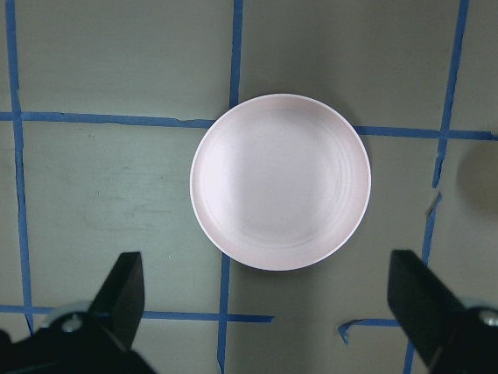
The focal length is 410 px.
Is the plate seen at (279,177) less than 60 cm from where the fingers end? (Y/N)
Y
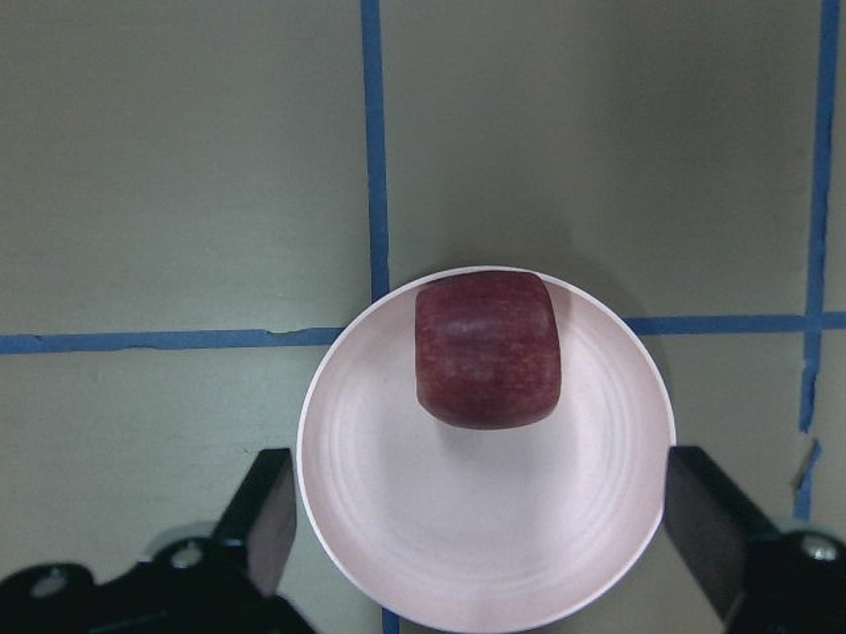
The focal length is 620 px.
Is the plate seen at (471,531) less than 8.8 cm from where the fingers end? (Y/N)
N
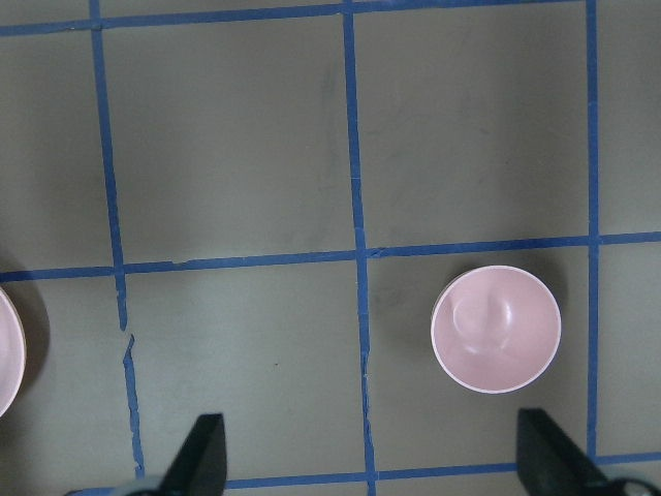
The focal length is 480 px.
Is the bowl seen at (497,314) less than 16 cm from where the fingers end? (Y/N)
N
